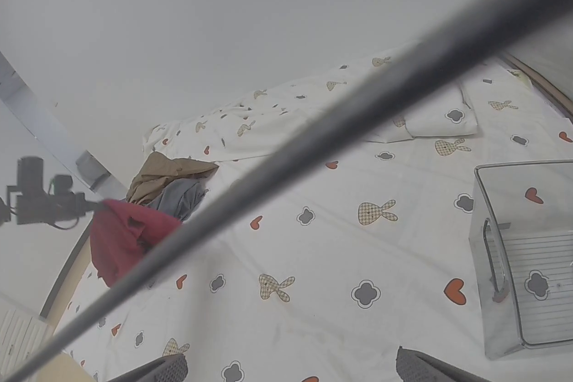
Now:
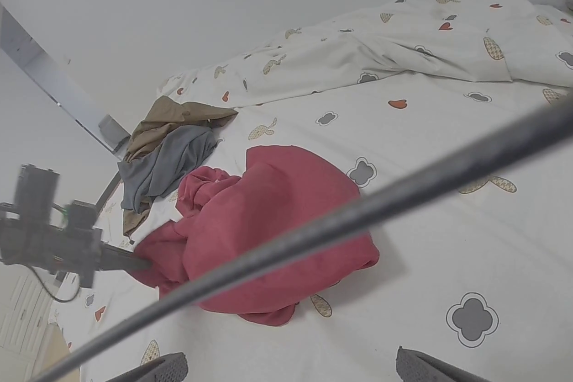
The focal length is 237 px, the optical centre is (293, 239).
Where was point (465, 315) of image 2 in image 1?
[361, 292]
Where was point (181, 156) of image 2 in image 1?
[178, 203]
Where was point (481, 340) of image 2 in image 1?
[370, 304]
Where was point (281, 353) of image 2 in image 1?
[262, 326]
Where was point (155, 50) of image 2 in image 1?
[140, 101]
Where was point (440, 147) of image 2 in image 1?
[354, 196]
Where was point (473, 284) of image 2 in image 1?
[366, 275]
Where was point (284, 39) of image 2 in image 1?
[253, 99]
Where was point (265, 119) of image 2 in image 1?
[240, 173]
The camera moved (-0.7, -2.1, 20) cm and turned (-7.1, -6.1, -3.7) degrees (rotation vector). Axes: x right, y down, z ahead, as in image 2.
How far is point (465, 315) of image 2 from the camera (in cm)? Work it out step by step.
Match in image 1: (361, 292)
Lens distortion: too large to triangulate
Depth by eye: about 18.2 cm
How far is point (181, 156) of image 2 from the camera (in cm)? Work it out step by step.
Match in image 1: (178, 203)
Lens distortion: too large to triangulate
Depth by eye: about 56.0 cm
